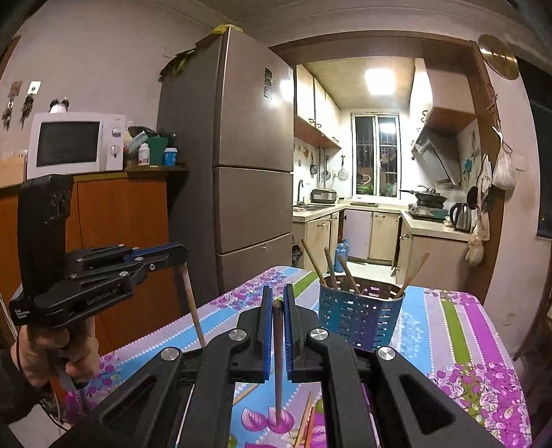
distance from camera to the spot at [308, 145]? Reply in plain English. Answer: Roughly 2981 mm.
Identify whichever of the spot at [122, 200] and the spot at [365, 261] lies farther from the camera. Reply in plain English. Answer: The spot at [365, 261] is the more distant one.
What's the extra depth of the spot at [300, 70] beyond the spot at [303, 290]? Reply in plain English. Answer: I'd say 1121 mm.
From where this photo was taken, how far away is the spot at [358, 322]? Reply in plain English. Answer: That's 321 mm.
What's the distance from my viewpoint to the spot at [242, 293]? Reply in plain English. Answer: 615 mm or so.
